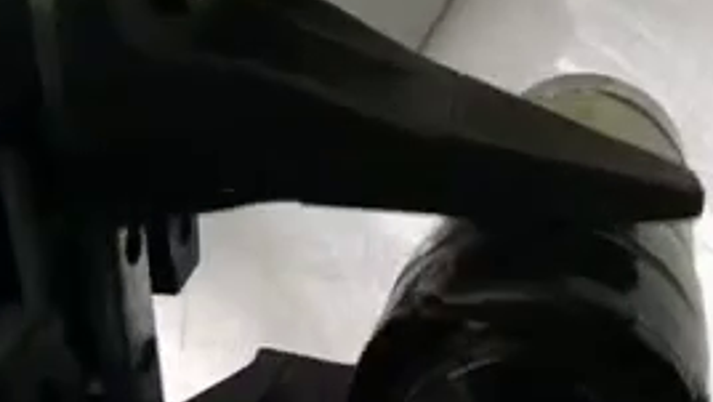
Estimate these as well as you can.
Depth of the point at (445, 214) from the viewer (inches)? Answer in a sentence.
The camera sees the point at (445, 214) at a depth of 4.1 inches.
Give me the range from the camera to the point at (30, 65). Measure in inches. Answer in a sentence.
The distance between the lens and the point at (30, 65) is 4.0 inches.
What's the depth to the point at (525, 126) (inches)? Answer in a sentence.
The z-distance from the camera to the point at (525, 126) is 4.1 inches.
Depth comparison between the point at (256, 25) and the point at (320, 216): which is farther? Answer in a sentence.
As for the point at (256, 25) and the point at (320, 216), the farther away is the point at (320, 216).
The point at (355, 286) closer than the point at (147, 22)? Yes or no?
no
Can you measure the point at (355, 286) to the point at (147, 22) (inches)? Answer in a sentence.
The distance separating the point at (355, 286) and the point at (147, 22) is roughly 11.5 inches.
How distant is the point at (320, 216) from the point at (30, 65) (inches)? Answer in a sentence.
A string stretched from the point at (30, 65) to the point at (320, 216) would measure 12.8 inches.
